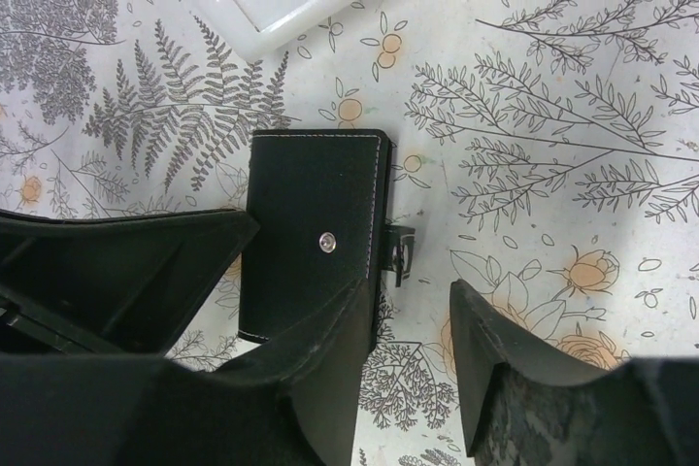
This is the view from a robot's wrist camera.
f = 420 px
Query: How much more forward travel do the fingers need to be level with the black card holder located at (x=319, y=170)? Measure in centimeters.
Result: approx. 6.5 centimeters
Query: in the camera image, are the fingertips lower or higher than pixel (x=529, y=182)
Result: lower
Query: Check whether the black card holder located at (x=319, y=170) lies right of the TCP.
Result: no
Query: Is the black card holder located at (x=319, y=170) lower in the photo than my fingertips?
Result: no
